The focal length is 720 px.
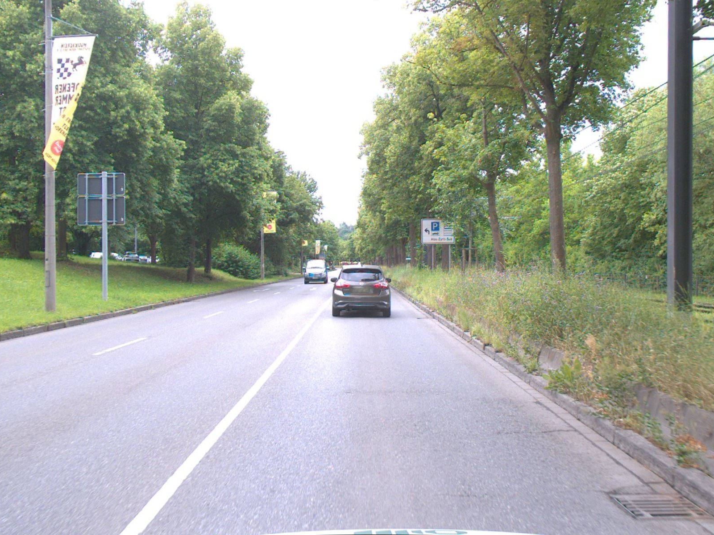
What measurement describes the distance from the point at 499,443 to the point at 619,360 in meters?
2.31

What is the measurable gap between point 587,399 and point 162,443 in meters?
4.34

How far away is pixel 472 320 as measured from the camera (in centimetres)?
1552

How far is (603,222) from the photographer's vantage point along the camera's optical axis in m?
58.4

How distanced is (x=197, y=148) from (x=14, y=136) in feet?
45.7

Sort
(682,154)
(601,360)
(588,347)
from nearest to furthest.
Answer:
(601,360) < (588,347) < (682,154)

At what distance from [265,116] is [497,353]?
118 feet

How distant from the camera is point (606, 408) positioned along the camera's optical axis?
703 cm

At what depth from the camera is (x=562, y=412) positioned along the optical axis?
7.62 meters

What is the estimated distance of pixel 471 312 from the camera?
15.6 meters

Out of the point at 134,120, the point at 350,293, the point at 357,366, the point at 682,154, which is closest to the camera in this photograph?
the point at 357,366

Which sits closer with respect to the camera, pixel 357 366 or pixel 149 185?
pixel 357 366

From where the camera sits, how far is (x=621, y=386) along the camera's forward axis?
22.2 ft

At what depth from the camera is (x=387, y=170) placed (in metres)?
37.6

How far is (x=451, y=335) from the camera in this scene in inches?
628

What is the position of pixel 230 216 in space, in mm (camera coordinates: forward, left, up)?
(48690, 8519, 3288)

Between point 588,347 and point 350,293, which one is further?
point 350,293

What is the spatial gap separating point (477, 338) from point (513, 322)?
1.80m

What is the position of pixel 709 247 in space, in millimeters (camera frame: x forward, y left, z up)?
(38674, -19134, 1016)

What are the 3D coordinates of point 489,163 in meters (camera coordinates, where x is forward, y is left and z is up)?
(24.69, -4.55, 3.43)

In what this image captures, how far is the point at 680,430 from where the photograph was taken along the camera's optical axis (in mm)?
5787

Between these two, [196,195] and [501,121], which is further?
[196,195]

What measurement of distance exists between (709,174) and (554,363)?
34526 mm
